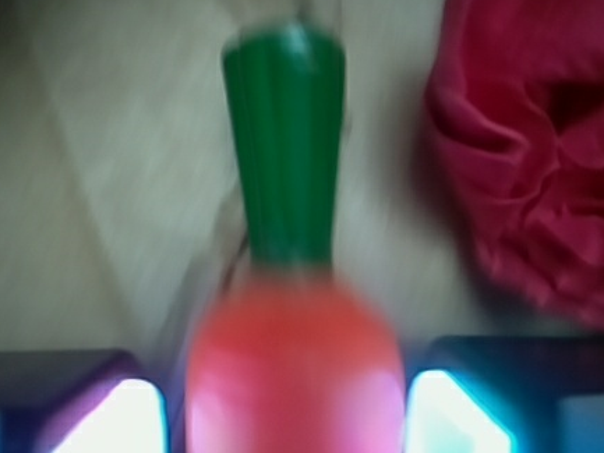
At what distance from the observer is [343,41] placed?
83mm

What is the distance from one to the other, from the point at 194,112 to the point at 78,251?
3.2cm

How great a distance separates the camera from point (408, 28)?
0.277ft

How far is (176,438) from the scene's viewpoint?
70mm

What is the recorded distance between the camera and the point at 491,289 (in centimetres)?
8.1

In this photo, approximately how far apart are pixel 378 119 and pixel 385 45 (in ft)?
0.046

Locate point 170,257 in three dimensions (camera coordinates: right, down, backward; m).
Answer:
(-0.022, 0.005, -0.078)

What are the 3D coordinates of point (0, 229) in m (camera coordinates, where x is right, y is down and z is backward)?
(-0.055, 0.001, -0.078)

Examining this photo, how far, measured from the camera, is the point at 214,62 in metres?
0.082

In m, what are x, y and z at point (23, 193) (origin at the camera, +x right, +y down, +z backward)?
(-0.051, -0.006, -0.079)

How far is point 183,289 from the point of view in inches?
3.05

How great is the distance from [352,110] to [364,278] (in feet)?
0.097

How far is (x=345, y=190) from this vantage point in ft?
0.268

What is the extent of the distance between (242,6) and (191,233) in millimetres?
43

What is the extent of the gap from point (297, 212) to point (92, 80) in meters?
0.048

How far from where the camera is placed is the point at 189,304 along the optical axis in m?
0.077

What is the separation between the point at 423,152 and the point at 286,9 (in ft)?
0.119

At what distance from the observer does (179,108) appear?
0.081m
